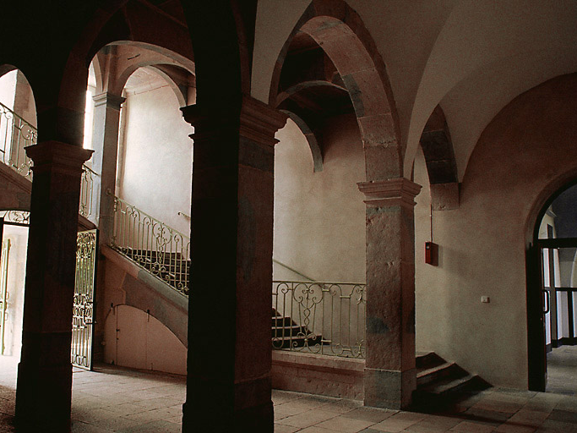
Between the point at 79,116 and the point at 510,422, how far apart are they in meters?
5.40

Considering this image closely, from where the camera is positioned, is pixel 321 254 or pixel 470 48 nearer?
pixel 470 48

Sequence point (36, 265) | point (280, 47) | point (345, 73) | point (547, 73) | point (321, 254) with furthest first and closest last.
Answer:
point (321, 254)
point (547, 73)
point (345, 73)
point (36, 265)
point (280, 47)

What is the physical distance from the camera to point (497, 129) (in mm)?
7814

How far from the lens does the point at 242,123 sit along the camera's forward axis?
360cm

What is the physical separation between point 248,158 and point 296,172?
19.9ft

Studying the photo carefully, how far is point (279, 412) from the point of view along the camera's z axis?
5516 mm

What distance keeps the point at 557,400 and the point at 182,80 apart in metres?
7.71

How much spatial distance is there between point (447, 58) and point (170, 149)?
21.6 feet

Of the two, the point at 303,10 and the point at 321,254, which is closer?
the point at 303,10

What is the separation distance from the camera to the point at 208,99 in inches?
147

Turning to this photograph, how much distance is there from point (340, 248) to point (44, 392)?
551cm

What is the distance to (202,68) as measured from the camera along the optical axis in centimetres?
380

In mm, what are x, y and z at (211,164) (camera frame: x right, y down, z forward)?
(-543, -367, 3672)

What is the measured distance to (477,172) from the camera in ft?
26.0

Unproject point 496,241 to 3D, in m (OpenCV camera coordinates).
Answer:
(3.07, 0.37, 7.67)

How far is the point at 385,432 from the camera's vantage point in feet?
15.8

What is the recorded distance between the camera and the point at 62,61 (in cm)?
504

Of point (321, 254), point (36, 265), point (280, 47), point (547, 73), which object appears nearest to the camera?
point (280, 47)

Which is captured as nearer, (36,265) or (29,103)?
(36,265)

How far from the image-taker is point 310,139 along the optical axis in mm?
9289

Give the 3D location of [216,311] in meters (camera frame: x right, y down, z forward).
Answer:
(-0.49, 0.65, 3.56)

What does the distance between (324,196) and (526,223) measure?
3393 millimetres
